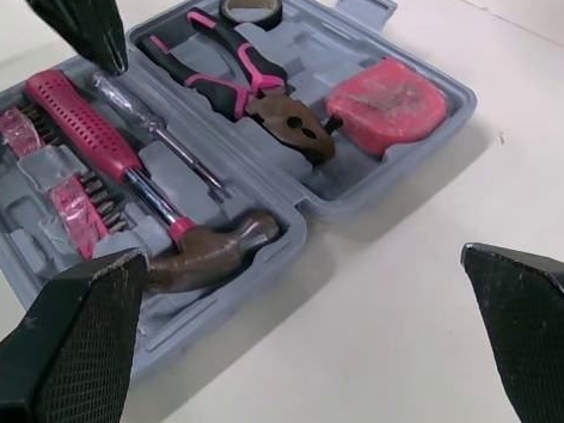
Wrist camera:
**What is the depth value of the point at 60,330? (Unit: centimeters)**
It's roughly 6 cm from the lens.

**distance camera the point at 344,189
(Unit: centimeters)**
Around 24 cm.

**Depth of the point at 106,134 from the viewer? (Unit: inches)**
Looks like 10 in.

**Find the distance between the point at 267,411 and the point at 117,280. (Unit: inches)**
Around 5 in.

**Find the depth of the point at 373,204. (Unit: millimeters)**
About 241 mm from the camera.

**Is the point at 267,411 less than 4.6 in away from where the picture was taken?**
no

